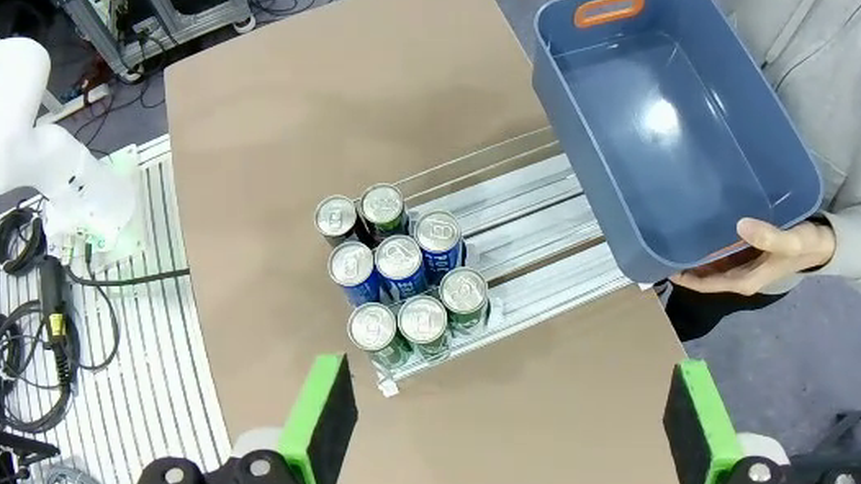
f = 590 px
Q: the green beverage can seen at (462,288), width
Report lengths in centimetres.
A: 5.0
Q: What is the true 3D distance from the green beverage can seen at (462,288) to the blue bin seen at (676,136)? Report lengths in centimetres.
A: 27.7
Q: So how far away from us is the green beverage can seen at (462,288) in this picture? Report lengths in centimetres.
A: 62.1
